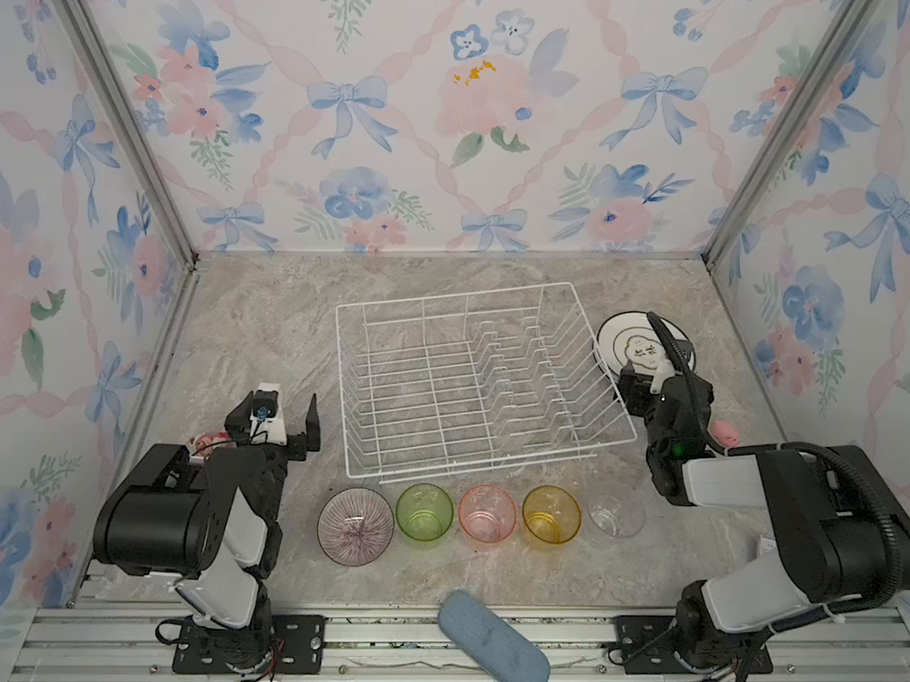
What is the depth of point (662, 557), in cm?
83.2
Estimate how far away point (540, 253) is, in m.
1.274
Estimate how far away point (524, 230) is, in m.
1.224
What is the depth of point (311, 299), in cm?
115.5
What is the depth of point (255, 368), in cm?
105.4
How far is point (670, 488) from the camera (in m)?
0.711
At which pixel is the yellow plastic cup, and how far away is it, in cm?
(551, 514), 85.8 cm
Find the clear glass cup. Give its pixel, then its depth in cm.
(611, 516), 86.6 cm
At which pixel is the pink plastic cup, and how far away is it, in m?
(488, 514), 0.863 m
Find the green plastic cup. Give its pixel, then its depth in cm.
(425, 511), 86.3 cm
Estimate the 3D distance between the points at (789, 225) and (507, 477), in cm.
71.0
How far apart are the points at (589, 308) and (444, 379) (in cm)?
35.3
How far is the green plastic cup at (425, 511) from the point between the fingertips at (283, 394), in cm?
29.3
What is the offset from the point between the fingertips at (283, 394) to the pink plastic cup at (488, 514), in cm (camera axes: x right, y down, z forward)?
32.7, 18.5, -2.5
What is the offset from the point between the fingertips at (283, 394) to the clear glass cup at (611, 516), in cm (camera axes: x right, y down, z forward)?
52.3, 18.9, -2.2
